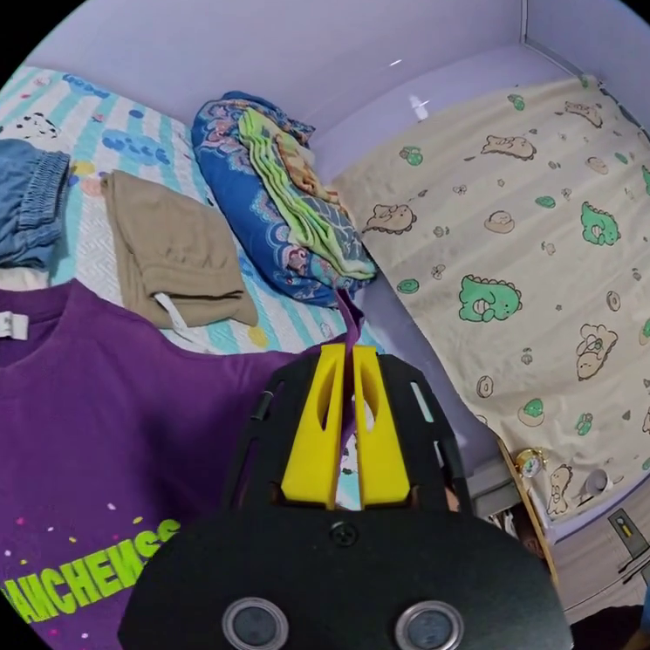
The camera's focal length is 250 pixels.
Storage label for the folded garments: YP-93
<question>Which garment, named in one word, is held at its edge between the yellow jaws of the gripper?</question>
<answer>Shirt</answer>
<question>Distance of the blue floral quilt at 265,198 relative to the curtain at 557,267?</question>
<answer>roughly 116.6 centimetres</answer>
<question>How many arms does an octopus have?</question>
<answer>An octopus has eight arms.</answer>
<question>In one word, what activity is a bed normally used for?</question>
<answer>Sleeping</answer>
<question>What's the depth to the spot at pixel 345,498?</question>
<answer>roughly 45.1 centimetres</answer>
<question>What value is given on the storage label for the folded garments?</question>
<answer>The storage label for the folded garments gives the value YP-93.</answer>
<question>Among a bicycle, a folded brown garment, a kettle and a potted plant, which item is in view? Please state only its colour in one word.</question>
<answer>Brown</answer>
